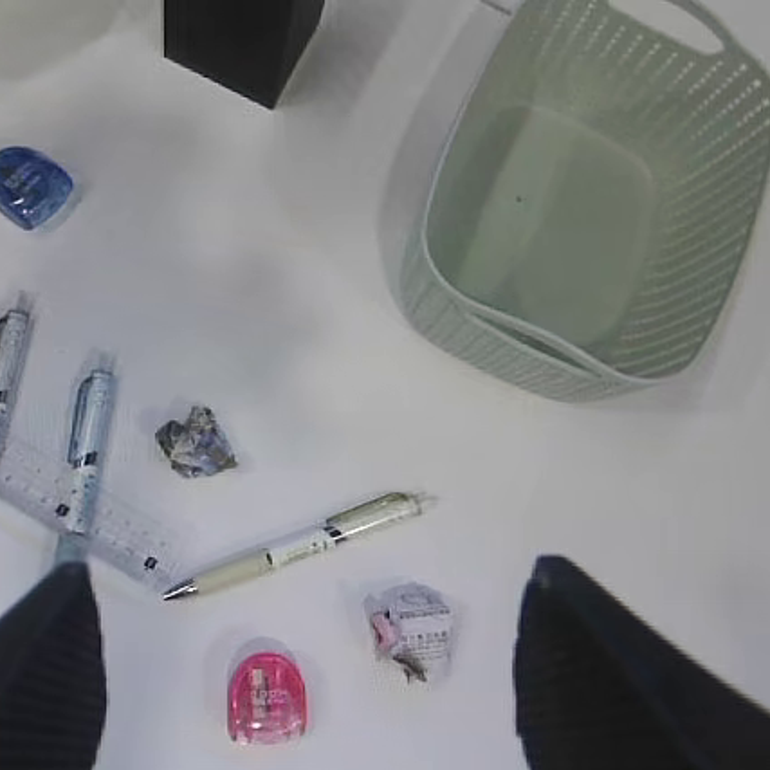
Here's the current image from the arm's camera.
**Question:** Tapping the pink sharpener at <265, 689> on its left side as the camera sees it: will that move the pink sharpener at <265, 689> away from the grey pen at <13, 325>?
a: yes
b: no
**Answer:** a

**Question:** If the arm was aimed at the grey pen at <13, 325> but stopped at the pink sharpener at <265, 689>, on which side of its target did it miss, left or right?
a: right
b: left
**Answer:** a

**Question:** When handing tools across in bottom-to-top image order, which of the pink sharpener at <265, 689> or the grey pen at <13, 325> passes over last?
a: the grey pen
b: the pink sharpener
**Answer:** a

